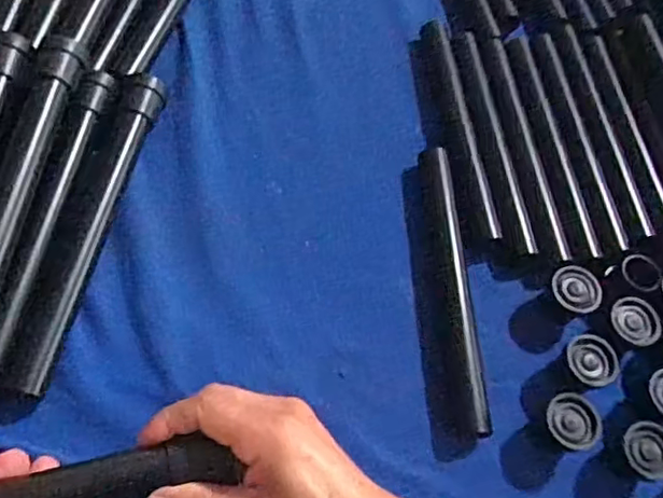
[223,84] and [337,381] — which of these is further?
[223,84]

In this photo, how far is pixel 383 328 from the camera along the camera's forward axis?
0.452 metres

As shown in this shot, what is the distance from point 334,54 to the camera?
21.85 inches

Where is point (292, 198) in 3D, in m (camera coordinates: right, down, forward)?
(-0.030, -0.038, 0.491)

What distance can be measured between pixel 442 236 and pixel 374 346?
0.313 ft

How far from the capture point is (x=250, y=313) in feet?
1.464

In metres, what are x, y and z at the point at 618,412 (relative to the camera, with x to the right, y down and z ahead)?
(0.199, 0.113, 0.447)

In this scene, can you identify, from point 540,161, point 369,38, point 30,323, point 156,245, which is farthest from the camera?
point 369,38

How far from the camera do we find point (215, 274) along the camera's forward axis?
45.4 centimetres

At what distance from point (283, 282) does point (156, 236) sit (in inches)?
3.80

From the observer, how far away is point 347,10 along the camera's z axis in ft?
1.907

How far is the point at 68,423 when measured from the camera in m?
0.389

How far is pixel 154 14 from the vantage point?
1.729ft

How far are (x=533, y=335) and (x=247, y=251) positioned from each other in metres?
0.215

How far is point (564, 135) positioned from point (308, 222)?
0.739 feet

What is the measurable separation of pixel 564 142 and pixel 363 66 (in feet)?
0.591

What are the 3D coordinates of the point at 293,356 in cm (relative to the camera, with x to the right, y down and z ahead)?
(-2.6, 7.3, 43.9)

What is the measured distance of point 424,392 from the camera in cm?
43.3

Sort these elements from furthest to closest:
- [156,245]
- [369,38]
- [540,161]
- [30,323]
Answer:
[369,38]
[540,161]
[156,245]
[30,323]

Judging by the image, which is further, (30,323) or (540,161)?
(540,161)

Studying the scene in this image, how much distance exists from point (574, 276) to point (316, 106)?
241 millimetres

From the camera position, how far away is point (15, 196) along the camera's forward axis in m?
0.411

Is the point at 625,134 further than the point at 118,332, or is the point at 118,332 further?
the point at 625,134
